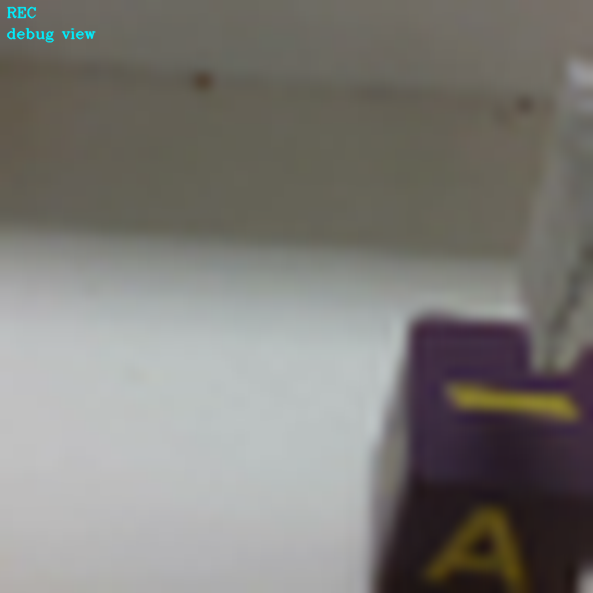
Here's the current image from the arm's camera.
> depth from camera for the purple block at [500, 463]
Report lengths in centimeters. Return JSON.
{"answer_cm": 19.6}
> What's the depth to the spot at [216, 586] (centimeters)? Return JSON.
{"answer_cm": 22.0}
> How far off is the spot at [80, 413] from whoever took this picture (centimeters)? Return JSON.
{"answer_cm": 24.1}
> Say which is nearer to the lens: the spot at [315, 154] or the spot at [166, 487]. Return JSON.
{"answer": "spot at [166, 487]"}
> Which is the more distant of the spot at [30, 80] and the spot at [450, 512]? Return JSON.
{"answer": "spot at [30, 80]"}
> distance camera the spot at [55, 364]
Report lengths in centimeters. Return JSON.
{"answer_cm": 24.8}
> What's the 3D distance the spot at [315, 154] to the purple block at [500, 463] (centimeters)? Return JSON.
{"answer_cm": 12.0}
